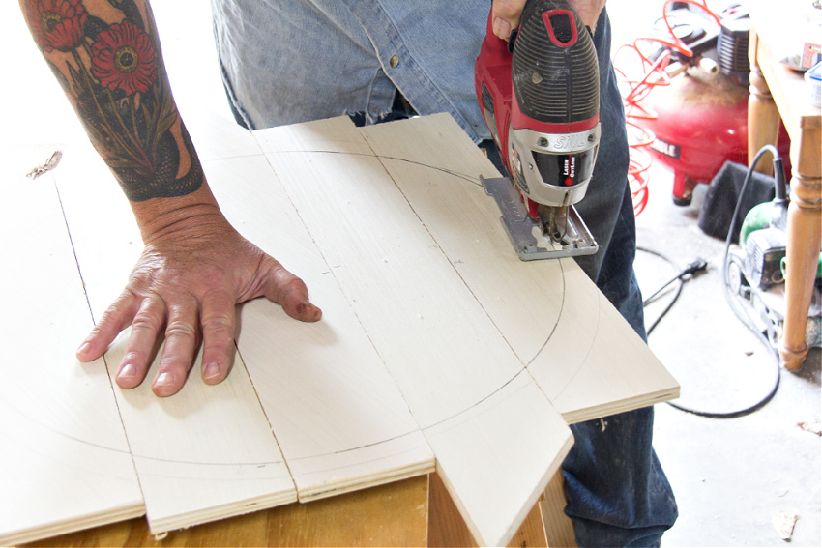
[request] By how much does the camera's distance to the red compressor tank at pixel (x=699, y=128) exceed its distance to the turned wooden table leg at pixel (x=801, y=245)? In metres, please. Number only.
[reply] 0.48
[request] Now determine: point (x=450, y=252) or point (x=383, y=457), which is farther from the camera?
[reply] point (x=450, y=252)
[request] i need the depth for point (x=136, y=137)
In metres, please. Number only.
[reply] 1.52
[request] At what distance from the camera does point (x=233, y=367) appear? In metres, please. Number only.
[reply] 1.38
